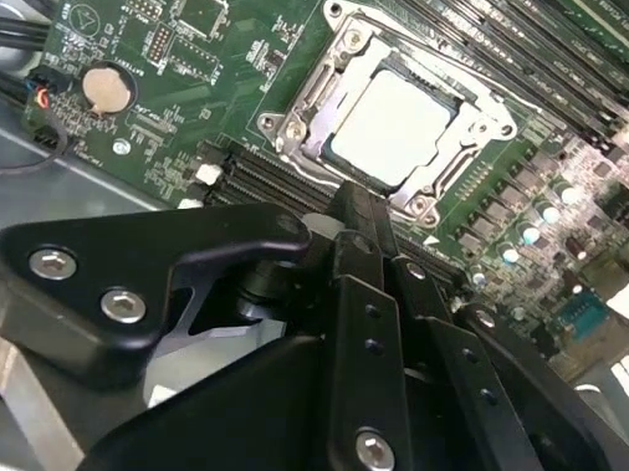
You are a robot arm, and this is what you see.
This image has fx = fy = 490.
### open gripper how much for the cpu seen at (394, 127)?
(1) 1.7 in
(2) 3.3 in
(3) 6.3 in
1

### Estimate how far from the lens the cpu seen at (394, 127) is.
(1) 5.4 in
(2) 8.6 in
2

